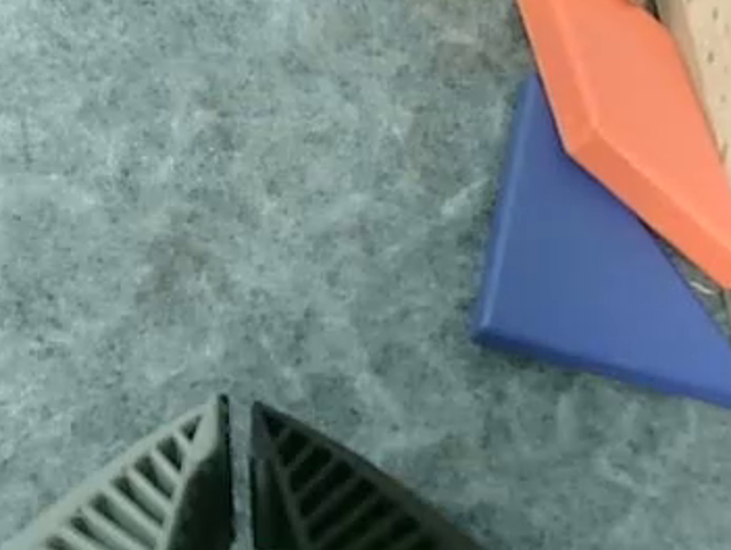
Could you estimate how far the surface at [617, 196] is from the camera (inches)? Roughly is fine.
6 in
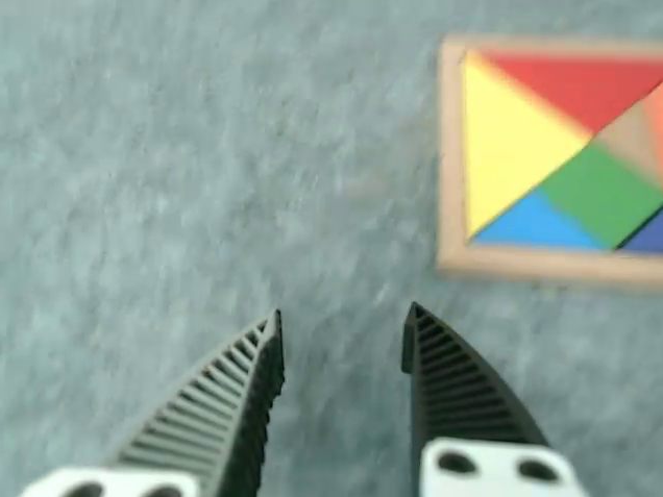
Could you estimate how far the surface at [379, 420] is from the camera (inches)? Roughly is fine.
6 in
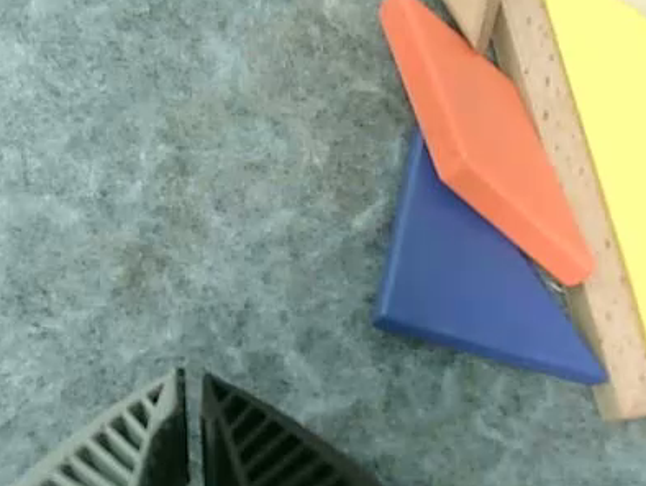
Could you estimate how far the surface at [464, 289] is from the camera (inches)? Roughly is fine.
6 in
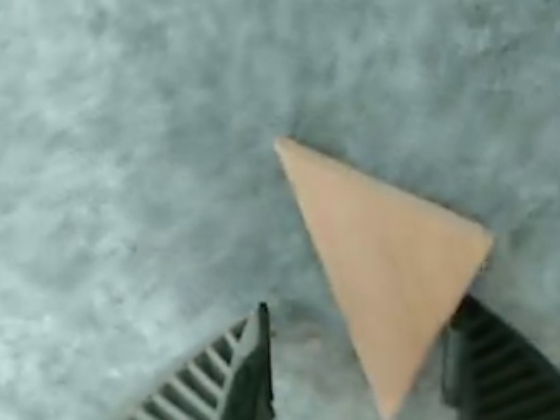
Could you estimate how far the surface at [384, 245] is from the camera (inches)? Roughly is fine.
4 in
